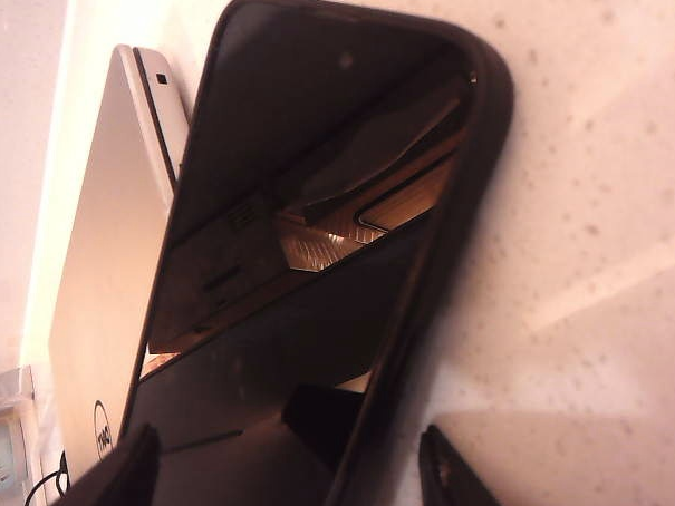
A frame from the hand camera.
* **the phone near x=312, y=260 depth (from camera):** 10.4 centimeters
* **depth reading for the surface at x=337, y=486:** 10.1 centimeters
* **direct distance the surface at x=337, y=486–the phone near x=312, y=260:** 4.5 centimeters
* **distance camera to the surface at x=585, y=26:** 6.7 centimeters
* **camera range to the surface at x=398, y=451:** 10.1 centimeters
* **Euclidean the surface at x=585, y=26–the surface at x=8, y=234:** 61.9 centimeters
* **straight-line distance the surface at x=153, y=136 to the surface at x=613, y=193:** 14.0 centimeters
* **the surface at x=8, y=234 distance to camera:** 55.1 centimeters
